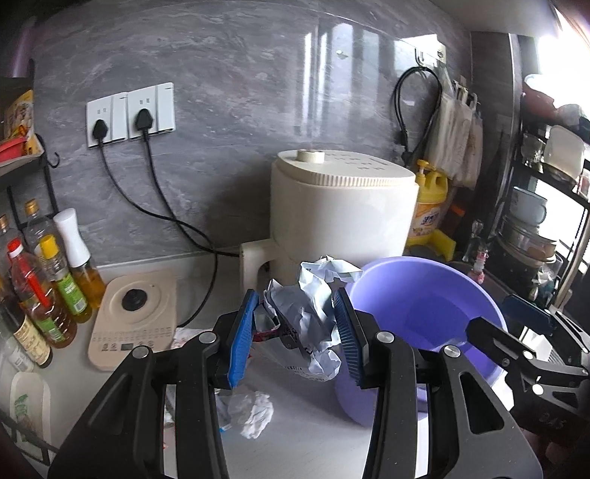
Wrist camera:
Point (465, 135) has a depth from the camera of 44.5 centimetres.
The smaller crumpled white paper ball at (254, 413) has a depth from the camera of 21.2 centimetres.
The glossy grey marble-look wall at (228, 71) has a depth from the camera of 30.5 centimetres.
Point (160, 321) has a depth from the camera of 31.2 centimetres.
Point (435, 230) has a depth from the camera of 58.2 centimetres.
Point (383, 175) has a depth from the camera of 25.4 centimetres.
